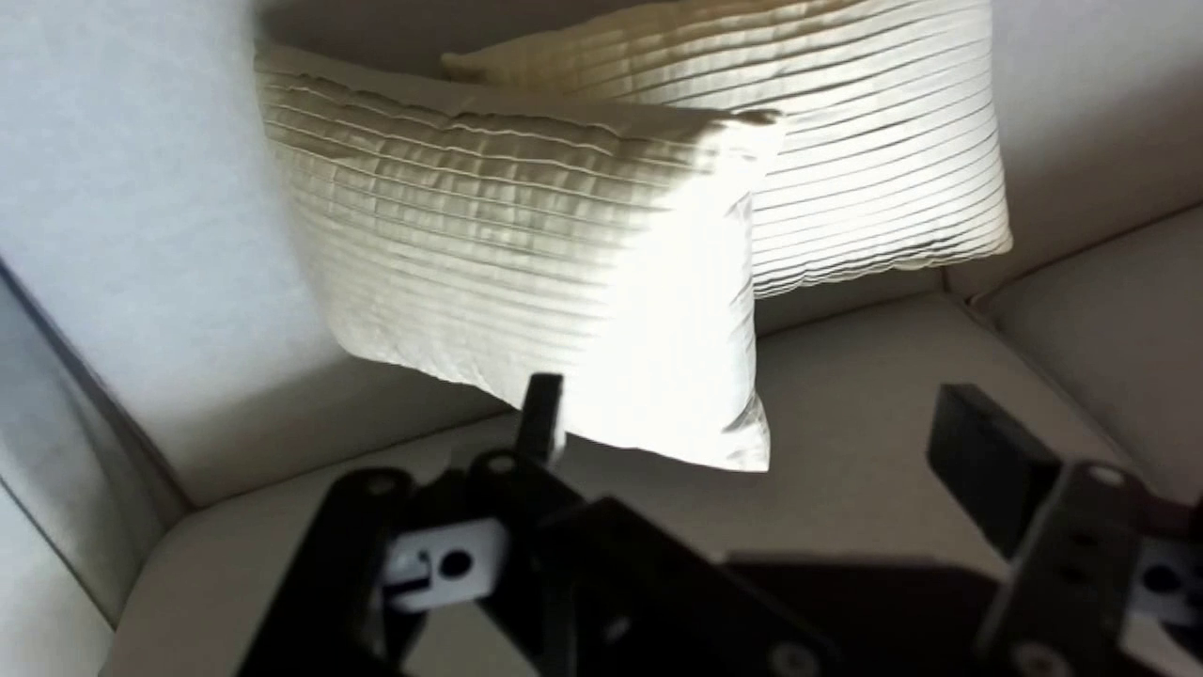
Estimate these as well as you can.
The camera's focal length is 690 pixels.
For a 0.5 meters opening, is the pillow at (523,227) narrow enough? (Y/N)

Y.

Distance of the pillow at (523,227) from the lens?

41.1 centimeters.

